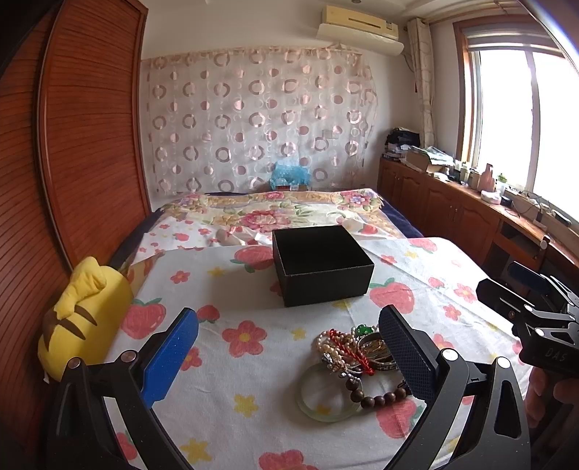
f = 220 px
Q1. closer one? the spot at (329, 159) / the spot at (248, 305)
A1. the spot at (248, 305)

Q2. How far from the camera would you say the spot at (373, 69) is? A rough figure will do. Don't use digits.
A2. one hundred seventy-one centimetres

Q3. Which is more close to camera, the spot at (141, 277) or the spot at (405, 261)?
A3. the spot at (405, 261)

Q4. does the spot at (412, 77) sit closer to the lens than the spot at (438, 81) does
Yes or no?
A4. no

